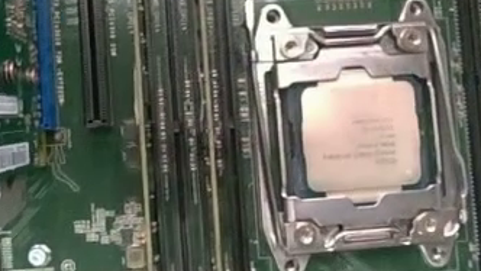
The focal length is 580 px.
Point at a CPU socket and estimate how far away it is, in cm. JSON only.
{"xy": [361, 170], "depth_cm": 21.1}
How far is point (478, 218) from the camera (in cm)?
21.7
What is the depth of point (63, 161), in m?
0.214
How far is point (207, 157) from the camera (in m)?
0.214
